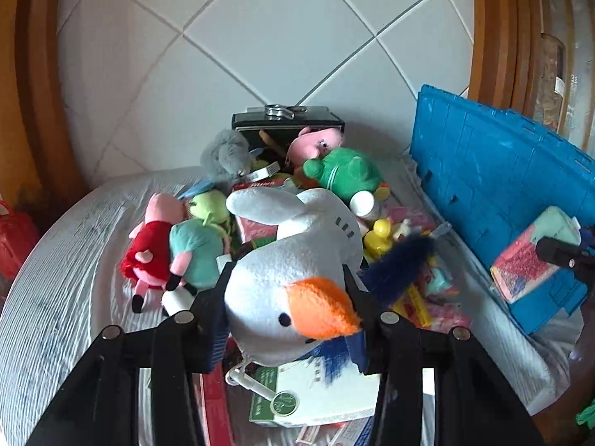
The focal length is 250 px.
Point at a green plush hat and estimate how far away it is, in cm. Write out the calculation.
Position in the image: (345, 171)
Edge pixels: (323, 157), (373, 191)
Size in the image = √((373 - 323)² + (191 - 157)²) = 60 px
True size ≈ 11.3 cm
Depth = focal length · true size / size in the image = 250 · 11.3 / 60 = 47.1 cm
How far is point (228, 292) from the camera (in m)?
0.091
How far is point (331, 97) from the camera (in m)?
0.757
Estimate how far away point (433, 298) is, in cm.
32.5
